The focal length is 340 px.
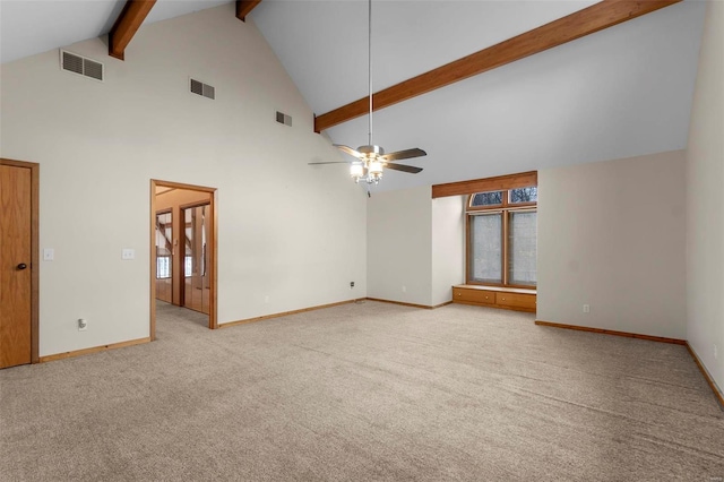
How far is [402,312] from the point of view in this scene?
664 cm

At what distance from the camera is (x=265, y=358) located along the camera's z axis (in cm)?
389

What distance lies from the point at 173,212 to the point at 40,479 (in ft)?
20.4

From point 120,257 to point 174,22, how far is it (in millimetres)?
3395

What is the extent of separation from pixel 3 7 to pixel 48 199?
73.7 inches

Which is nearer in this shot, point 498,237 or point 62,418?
point 62,418

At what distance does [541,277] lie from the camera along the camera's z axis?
573 centimetres

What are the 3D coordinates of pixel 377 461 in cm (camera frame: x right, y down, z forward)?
(9, 132, 203)

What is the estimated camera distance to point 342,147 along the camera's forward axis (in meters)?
3.77

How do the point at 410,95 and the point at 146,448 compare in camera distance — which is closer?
the point at 146,448

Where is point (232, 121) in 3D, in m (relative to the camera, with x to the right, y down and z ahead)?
(-2.09, -1.93, 5.47)

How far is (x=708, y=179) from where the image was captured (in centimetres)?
319

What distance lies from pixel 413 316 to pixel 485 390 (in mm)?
3279

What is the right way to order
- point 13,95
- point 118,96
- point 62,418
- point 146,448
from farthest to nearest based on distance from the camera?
point 118,96, point 13,95, point 62,418, point 146,448

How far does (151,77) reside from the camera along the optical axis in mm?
4562

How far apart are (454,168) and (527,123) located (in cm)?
158

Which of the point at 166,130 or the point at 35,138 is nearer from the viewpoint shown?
the point at 35,138

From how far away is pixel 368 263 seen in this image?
26.6 ft

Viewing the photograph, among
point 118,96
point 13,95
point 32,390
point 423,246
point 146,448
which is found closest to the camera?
point 146,448

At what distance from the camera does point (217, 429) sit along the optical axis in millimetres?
2367

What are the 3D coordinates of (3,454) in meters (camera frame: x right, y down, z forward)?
(-2.19, 1.30, 2.07)

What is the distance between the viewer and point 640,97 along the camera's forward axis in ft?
13.8

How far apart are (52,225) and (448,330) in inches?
206
